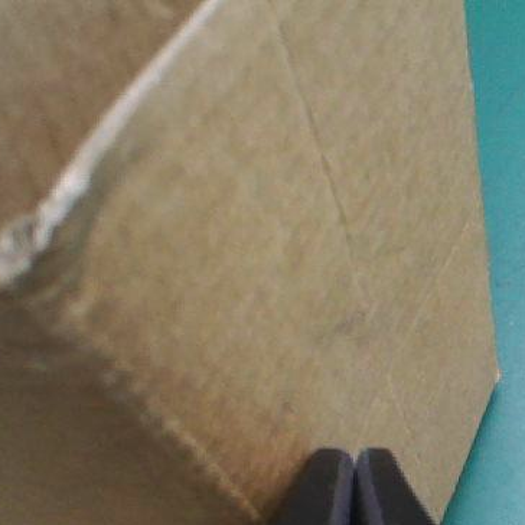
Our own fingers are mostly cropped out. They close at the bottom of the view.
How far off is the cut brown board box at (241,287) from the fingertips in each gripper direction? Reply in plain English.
1.5cm to the left, 4.2cm up and 1.0cm back, relative to the hand.
